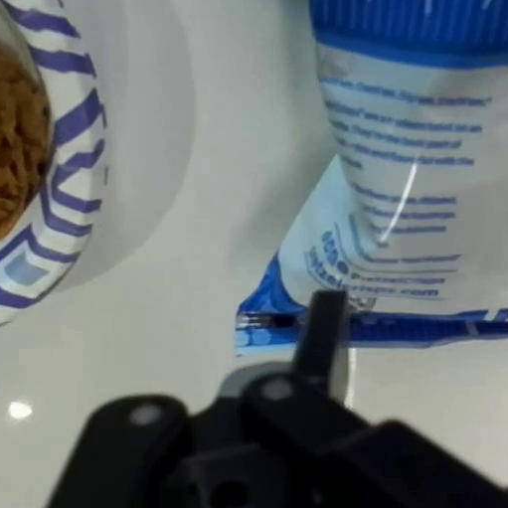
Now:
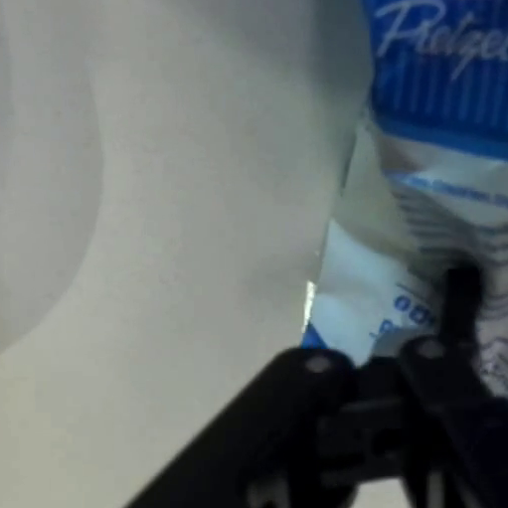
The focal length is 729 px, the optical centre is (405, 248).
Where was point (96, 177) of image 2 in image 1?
[191, 113]
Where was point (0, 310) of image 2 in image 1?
[118, 227]
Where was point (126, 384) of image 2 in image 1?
[217, 286]
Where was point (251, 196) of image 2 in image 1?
[311, 123]
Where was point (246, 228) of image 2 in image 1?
[308, 150]
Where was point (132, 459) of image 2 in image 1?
[223, 352]
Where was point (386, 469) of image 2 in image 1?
on the gripper
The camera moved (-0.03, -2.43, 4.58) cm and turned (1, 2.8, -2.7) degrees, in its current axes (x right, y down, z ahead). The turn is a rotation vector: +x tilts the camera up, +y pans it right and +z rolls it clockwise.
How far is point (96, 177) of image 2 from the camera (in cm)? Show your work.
Match in image 1: (191, 113)
Lens distortion: small
With the camera's turn undone = (191, 113) rotated by (-1, -2.8, 2.7) degrees = (159, 113)
Shift in y = 113 - 177 = -64 px
Pixels from centre = 113 - 248 = -135 px
Depth = (focal length * move down - pixels from centre * move ahead) / shift = (729 * (-2.43) - (-135) * 4.58) / (-64) = (-1771.47 - (-618.3)) / (-64) = -1153.17 / (-64) = 18.0 cm
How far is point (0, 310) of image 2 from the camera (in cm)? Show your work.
Match in image 1: (118, 227)
Lens distortion: small
With the camera's turn undone = (118, 227) rotated by (-1, -2.8, 2.7) degrees = (77, 225)
Shift in y = 225 - 310 = -85 px
Pixels from centre = 225 - 248 = -23 px
Depth = (focal length * move down - pixels from centre * move ahead) / shift = (729 * (-2.43) - (-23) * 4.58) / (-85) = (-1771.47 - (-105.34)) / (-85) = -1666.13 / (-85) = 19.6 cm
